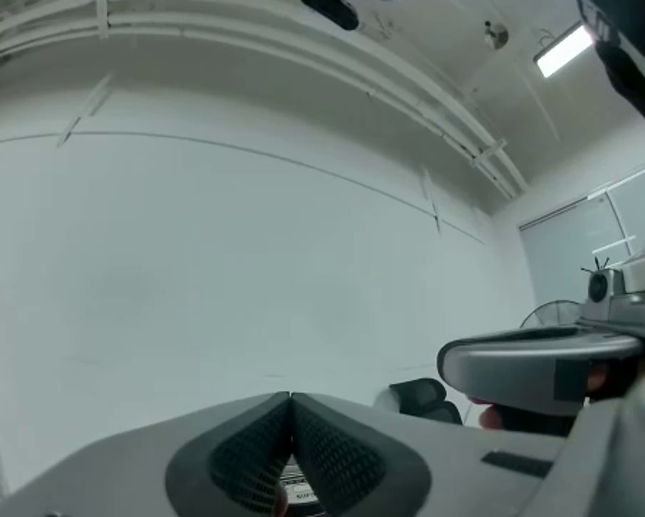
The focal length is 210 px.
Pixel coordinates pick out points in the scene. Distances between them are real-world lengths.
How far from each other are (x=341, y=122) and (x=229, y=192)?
1.262m

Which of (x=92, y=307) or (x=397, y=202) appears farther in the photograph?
(x=397, y=202)

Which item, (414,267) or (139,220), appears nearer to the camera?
(139,220)

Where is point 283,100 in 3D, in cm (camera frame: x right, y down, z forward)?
(-25.9, -121.6, 147.2)

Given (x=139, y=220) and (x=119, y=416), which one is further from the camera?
(x=139, y=220)

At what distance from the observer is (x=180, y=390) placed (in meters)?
0.549

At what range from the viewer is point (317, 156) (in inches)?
51.29

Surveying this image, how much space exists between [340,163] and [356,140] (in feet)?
1.496

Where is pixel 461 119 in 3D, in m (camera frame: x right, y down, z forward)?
(1.135, -1.134, 1.503)

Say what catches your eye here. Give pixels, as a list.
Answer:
- rice cooker (304, 499)

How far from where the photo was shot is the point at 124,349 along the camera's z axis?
506 millimetres

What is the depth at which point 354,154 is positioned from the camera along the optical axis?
156.6 centimetres

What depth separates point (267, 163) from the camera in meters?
1.102

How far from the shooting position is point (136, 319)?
564 millimetres

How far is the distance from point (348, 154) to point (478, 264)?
1544 millimetres

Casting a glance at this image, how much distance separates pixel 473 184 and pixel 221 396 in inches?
134.93

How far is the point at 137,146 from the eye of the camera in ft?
2.575

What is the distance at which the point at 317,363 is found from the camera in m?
0.830
